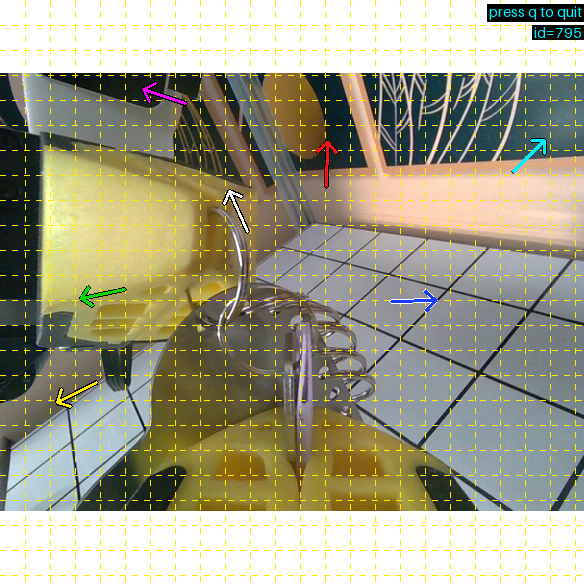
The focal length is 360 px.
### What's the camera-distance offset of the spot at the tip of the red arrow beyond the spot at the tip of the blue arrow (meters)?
0.201

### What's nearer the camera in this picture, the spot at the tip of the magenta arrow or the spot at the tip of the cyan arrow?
spot at the tip of the magenta arrow

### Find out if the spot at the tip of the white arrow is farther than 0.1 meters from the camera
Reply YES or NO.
NO

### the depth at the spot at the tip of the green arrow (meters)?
0.069

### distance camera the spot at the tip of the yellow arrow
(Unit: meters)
0.647

